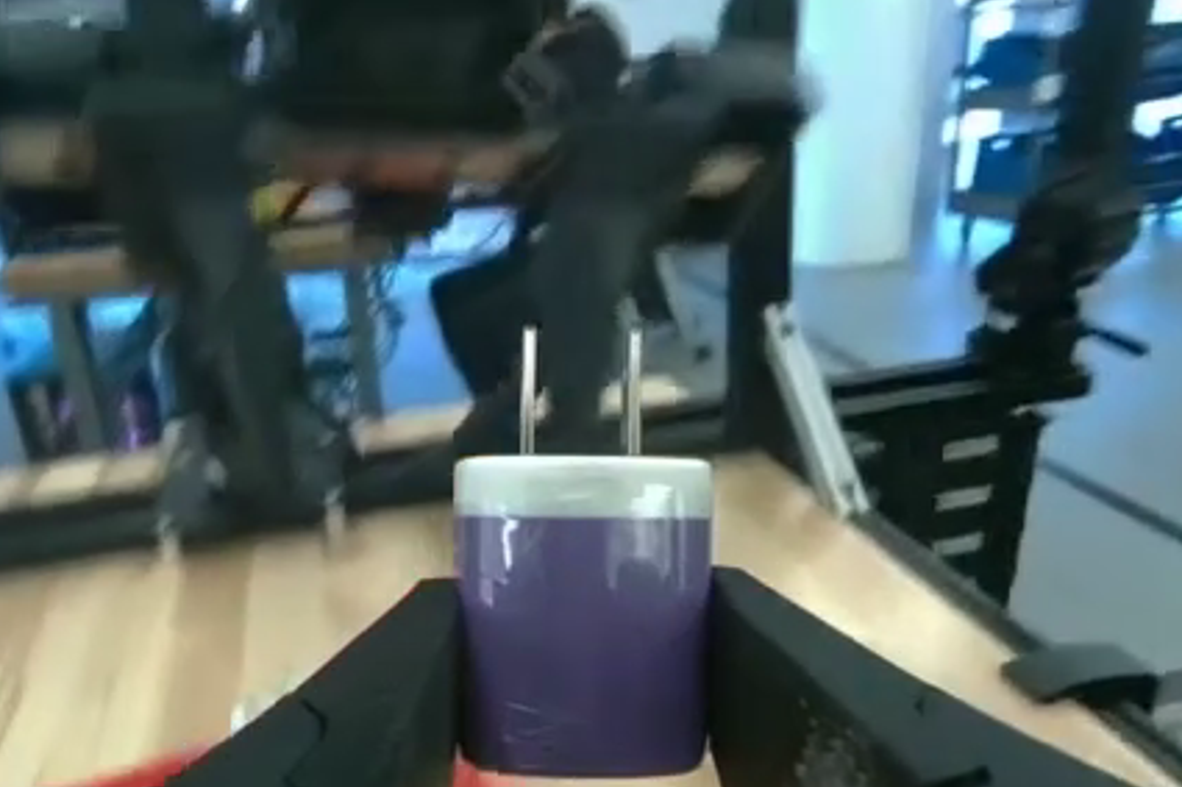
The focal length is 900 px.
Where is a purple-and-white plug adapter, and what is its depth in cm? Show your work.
Location: (582, 610)
Endpoints: (457, 554), (710, 554)
Size in pixels = 710 - 457 = 253 px
Real size: about 2.8 cm
Depth = focal length * real size / size in pixels = 900 * 2.8 / 253 = 10.0 cm
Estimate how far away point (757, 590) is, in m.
0.099
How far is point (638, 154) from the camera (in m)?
0.196
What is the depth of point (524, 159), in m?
0.204
